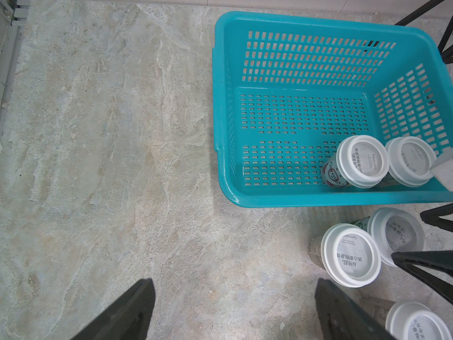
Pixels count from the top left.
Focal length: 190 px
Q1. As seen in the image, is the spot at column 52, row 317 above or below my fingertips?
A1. In the image, the spot at column 52, row 317 is below the fingertips.

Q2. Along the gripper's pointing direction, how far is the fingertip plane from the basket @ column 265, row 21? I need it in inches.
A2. About 10.6 in, forward only.

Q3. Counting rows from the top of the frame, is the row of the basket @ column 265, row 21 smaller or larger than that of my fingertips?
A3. The row number is smaller for the basket @ column 265, row 21.

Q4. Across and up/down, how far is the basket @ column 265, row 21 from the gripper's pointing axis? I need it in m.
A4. Move 0.042 m right and 0.150 m up.

